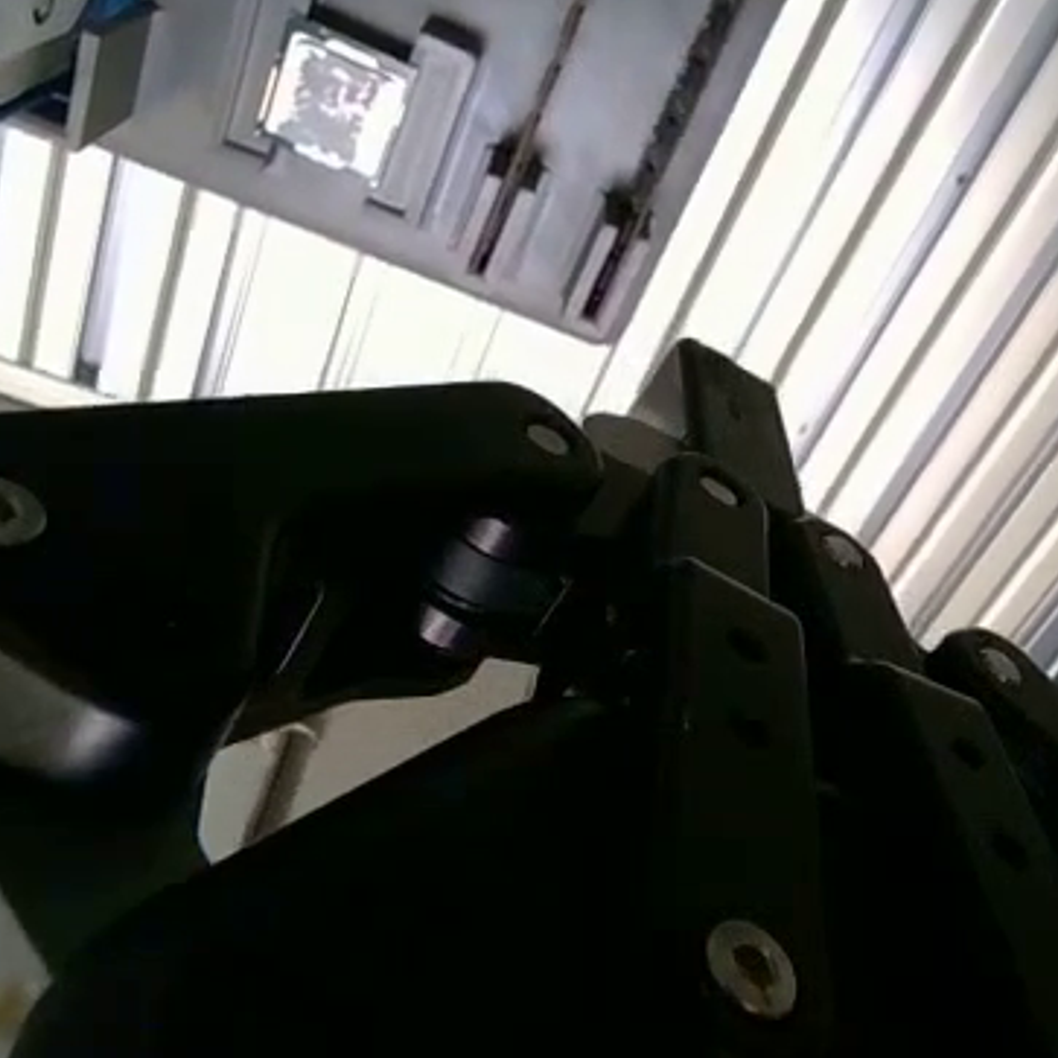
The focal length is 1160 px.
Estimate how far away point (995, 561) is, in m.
0.427
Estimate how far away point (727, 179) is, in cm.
34.9
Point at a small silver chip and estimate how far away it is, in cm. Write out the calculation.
Location: (339, 91)
Edge pixels: (271, 76), (398, 127)
Apparent size = √((398 - 271)² + (127 - 76)²) = 137 px
True size ≈ 3.7 cm
Distance from the camera = focal length × true size / apparent size = 1160 × 3.7 / 137 = 31.3 cm
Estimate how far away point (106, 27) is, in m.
0.293
